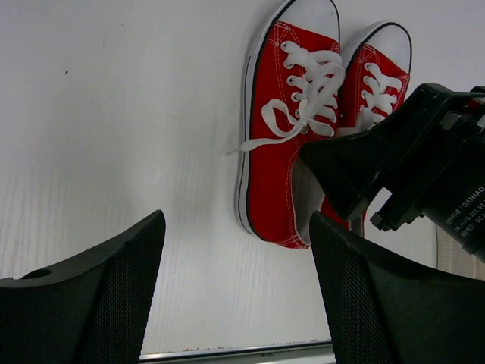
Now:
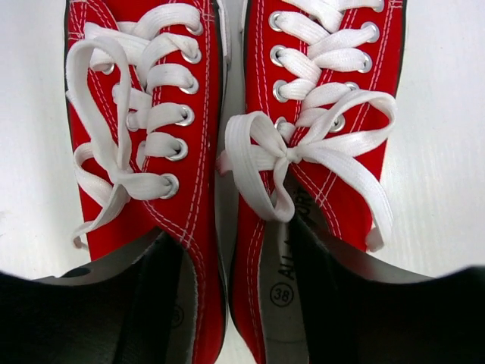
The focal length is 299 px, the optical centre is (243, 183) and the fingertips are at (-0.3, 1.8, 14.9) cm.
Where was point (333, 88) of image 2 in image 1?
[378, 116]
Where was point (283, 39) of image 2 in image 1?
[367, 88]
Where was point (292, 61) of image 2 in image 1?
[368, 98]
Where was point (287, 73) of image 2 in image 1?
[365, 103]
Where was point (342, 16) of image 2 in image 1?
[386, 88]
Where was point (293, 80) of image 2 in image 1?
[366, 107]
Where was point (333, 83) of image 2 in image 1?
[378, 114]
